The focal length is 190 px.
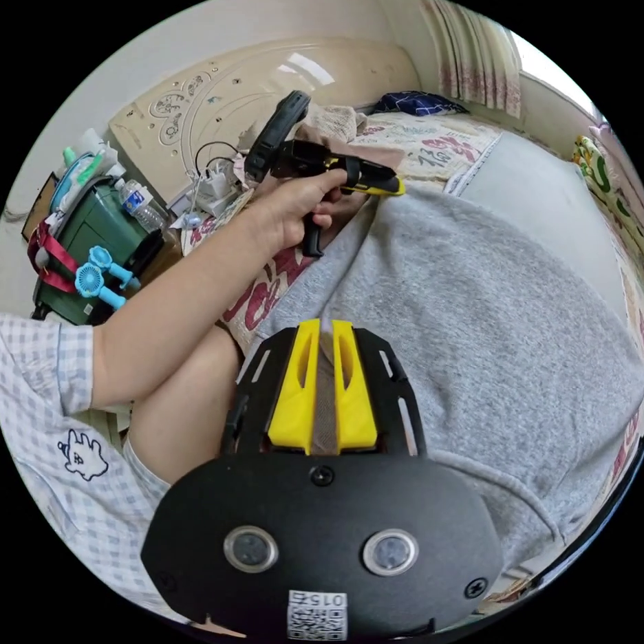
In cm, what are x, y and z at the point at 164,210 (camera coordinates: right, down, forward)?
(-66.2, -47.3, 58.0)

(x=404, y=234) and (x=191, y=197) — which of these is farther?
(x=191, y=197)

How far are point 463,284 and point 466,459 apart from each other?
169mm

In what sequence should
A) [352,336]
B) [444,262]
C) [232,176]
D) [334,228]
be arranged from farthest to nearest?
1. [232,176]
2. [334,228]
3. [444,262]
4. [352,336]

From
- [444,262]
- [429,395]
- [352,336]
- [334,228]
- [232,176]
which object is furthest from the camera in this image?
[232,176]

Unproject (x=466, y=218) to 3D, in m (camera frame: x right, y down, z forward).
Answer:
(0.200, -0.145, 0.205)

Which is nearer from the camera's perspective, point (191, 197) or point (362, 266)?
point (362, 266)

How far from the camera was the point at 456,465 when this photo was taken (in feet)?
0.327

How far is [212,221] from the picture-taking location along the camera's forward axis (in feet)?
1.525

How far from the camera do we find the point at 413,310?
18.5 cm

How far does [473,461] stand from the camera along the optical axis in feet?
0.314

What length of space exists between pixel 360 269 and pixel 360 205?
0.157 metres

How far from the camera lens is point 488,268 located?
17.3 centimetres

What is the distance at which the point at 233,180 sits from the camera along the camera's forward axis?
0.436 meters

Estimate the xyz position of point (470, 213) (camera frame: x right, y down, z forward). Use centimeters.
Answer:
(21.0, -15.5, 20.4)

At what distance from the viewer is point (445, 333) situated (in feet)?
0.532

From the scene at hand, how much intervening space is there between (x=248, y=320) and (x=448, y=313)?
0.259 metres

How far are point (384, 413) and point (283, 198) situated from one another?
22.0cm

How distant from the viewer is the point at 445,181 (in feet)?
1.081

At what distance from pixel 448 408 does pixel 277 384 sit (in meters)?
0.140

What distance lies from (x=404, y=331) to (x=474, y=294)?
0.089 m

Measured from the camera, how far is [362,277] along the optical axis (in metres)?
0.232
